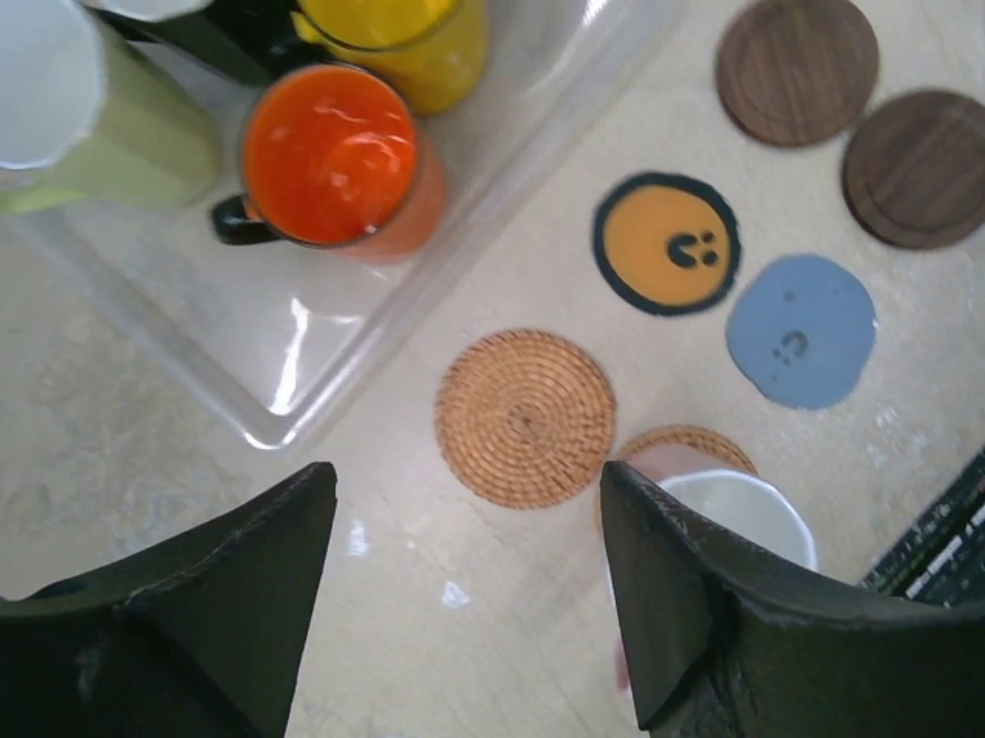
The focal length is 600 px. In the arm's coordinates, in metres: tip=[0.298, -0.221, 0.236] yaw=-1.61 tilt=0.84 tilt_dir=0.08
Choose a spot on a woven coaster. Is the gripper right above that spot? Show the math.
Woven coaster: pixel (525, 415)
Going straight down, the gripper lands at: (525, 414)
Gap right in the picture ≈ 0.000 m
Gap up in the picture ≈ -0.001 m
Picture right, in the arm's axes = (cos(yaw), sin(yaw)) = (cos(-1.61), sin(-1.61)) = (-0.039, -0.999)
Picture up, in the arm's axes = (-sin(yaw), cos(yaw)) = (0.999, -0.039)
Move = gap right × picture right + gap up × picture up = 0.000 × (-0.039, -0.999) + (-0.001) × (0.999, -0.039) = (-0.001, 0.000) m
New position = tip + move = (0.298, -0.221) + (-0.001, 0.000) = (0.297, -0.221) m
Distance to move = √((-0.001)² + 0.000²) = 0.001 m
Lined up (within 0.02 m)? 0.001 < 0.02, so yes
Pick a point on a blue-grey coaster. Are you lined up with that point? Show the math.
Blue-grey coaster: pixel (802, 323)
Going straight down, the gripper lands at: (525, 414)
Gap right in the picture ≈ 0.161 m
Gap up in the picture ≈ 0.055 m
Picture right, in the arm's axes = (cos(yaw), sin(yaw)) = (cos(-1.61), sin(-1.61)) = (-0.039, -0.999)
Picture up, in the arm's axes = (-sin(yaw), cos(yaw)) = (0.999, -0.039)
Move = gap right × picture right + gap up × picture up = 0.161 × (-0.039, -0.999) + 0.055 × (0.999, -0.039) = (0.049, -0.163) m
New position = tip + move = (0.298, -0.221) + (0.049, -0.163) = (0.347, -0.384) m
Distance to move = √(0.049² + (-0.163)²) = 0.170 m
Lined up (within 0.02 m)? 0.170 ≥ 0.02, so no
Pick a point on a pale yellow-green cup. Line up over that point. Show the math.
Pale yellow-green cup: pixel (100, 126)
Going straight down, the gripper lands at: (525, 414)
Gap right in the picture ≈ -0.184 m
Gap up in the picture ≈ 0.135 m
Picture right, in the arm's axes = (cos(yaw), sin(yaw)) = (cos(-1.61), sin(-1.61)) = (-0.039, -0.999)
Picture up, in the arm's axes = (-sin(yaw), cos(yaw)) = (0.999, -0.039)
Move = gap right × picture right + gap up × picture up = -0.184 × (-0.039, -0.999) + 0.135 × (0.999, -0.039) = (0.142, 0.179) m
New position = tip + move = (0.298, -0.221) + (0.142, 0.179) = (0.440, -0.042) m
Distance to move = √(0.142² + 0.179²) = 0.228 m
Lined up before the move (within 0.02 m)? 0.228 ≥ 0.02, so no
